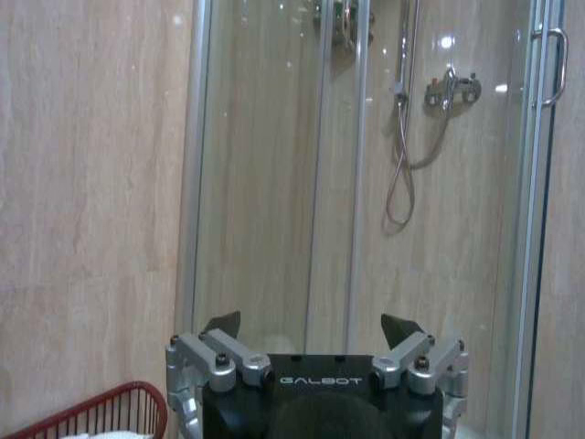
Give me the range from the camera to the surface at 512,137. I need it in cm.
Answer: 66.5 cm
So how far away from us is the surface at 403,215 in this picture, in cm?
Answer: 80.9 cm
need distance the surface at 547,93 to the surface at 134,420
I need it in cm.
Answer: 122.6 cm
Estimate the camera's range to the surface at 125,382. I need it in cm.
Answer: 72.1 cm
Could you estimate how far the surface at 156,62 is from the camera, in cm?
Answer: 74.3 cm
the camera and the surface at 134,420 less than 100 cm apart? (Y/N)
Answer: Y
